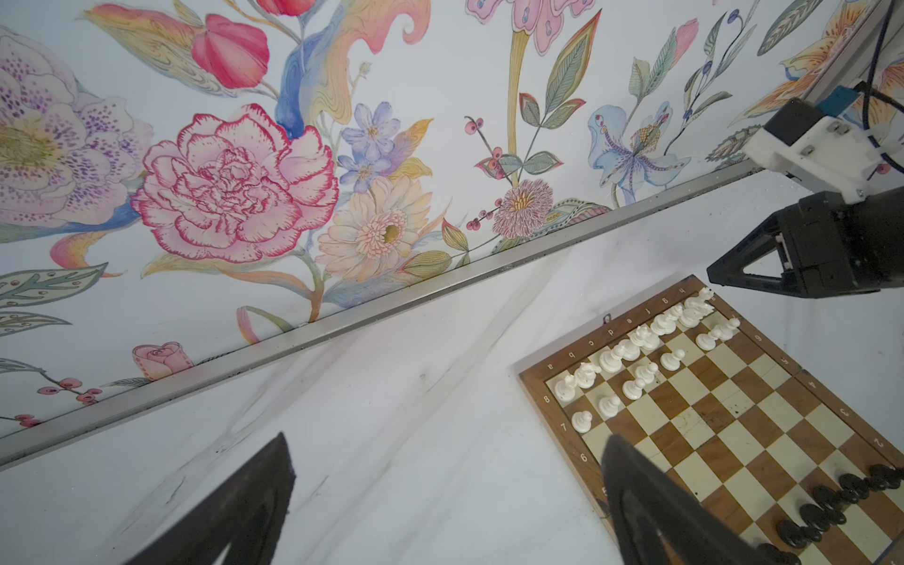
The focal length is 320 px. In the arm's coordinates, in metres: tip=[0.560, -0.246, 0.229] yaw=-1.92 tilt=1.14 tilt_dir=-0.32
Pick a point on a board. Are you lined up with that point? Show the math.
Board: at (739, 424)
Going straight down, the gripper lands at: (458, 515)
Error right in the image ≈ 0.246 m
Error up in the image ≈ 0.056 m
Image right, in the arm's axes = (cos(yaw), sin(yaw)) = (cos(-1.92), sin(-1.92)) = (-0.342, -0.940)
Image up, in the arm's axes = (-sin(yaw), cos(yaw)) = (0.940, -0.342)
Move = error right · image right + error up · image up = 0.246 · (-0.342, -0.940) + 0.056 · (0.940, -0.342) = (-0.031, -0.250) m
Goal = tip + move = (0.560, -0.246) + (-0.031, -0.250) = (0.529, -0.496) m
Length of the move = √((-0.031)² + (-0.250)²) = 0.252 m
Lined up (within 0.02 m)? 0.252 ≥ 0.02, so no
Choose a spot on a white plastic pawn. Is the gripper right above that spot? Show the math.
White plastic pawn: at (610, 403)
Going straight down, the gripper lands at: (458, 515)
Error right in the image ≈ 0.140 m
Error up in the image ≈ 0.074 m
Image right, in the arm's axes = (cos(yaw), sin(yaw)) = (cos(-1.92), sin(-1.92)) = (-0.342, -0.940)
Image up, in the arm's axes = (-sin(yaw), cos(yaw)) = (0.940, -0.342)
Move = error right · image right + error up · image up = 0.140 · (-0.342, -0.940) + 0.074 · (0.940, -0.342) = (0.022, -0.157) m
Goal = tip + move = (0.560, -0.246) + (0.022, -0.157) = (0.582, -0.403) m
Length of the move = √(0.022² + (-0.157)²) = 0.159 m
Lined up (within 0.02 m)? 0.159 ≥ 0.02, so no
